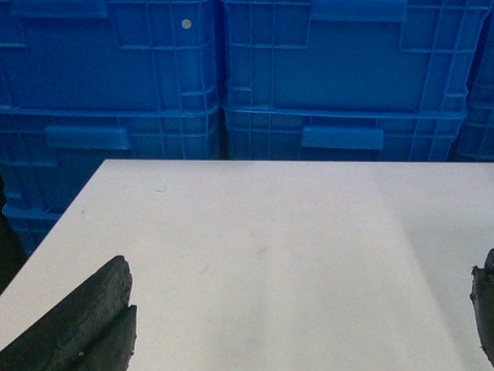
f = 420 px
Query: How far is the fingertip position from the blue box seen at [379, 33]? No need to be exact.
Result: 44 centimetres.
